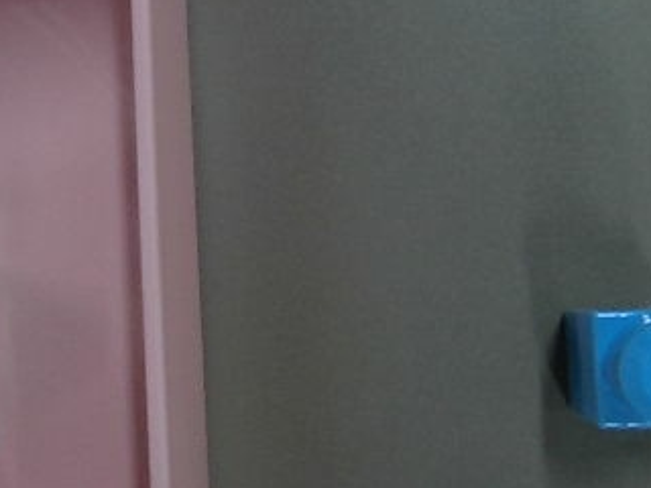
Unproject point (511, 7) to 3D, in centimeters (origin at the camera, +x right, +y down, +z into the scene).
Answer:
(5.9, -7.6, 30.6)

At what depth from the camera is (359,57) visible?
30.7cm

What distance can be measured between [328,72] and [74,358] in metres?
0.13

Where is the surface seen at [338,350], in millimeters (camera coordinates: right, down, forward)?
(4, 34, 303)

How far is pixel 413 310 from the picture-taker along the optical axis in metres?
0.30

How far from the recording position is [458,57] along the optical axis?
306 mm

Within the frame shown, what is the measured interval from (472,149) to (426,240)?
0.03 metres

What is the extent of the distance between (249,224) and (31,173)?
7.7cm

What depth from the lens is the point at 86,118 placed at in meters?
0.31

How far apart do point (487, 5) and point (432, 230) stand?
0.07m

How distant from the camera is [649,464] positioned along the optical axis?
0.30 meters

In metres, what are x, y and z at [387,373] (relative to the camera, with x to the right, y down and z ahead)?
(0.019, 0.040, 0.303)

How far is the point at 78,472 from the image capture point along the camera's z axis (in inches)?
12.00

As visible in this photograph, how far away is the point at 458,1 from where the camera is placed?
307mm

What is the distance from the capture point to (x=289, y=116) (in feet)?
1.01

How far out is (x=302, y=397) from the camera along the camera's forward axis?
0.30 meters

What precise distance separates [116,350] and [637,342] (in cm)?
15.7
